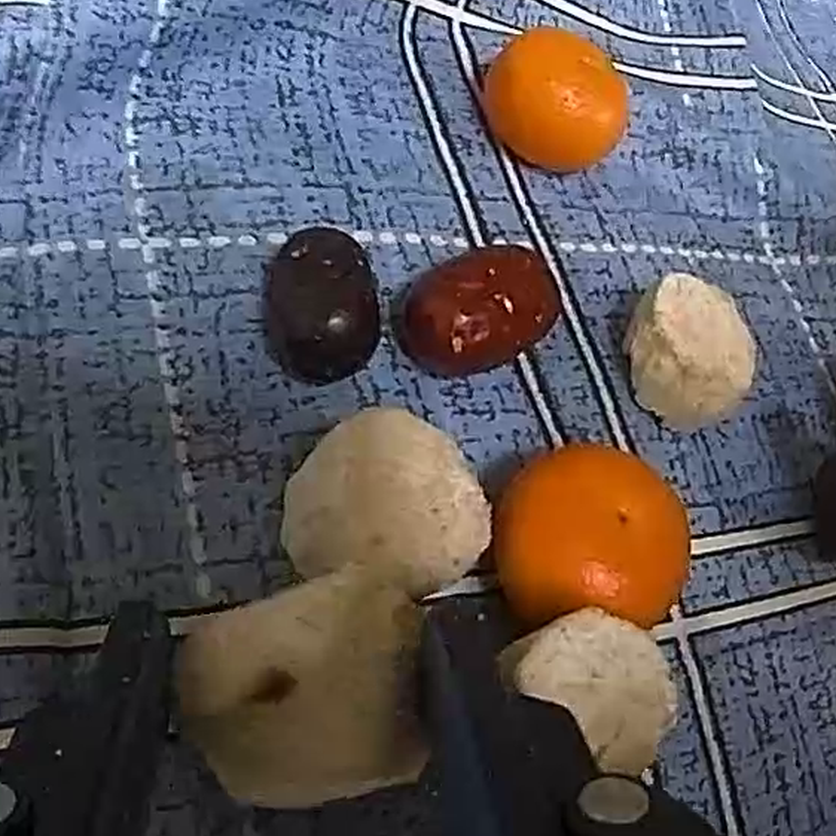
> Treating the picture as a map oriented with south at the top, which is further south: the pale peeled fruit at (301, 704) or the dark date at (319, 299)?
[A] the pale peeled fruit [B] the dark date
[B] the dark date
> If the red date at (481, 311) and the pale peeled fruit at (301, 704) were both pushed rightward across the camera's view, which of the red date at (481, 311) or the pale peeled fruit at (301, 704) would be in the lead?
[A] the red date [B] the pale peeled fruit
[A] the red date
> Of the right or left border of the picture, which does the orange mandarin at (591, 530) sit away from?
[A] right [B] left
[B] left
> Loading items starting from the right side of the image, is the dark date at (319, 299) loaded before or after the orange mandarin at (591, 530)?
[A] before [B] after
[B] after
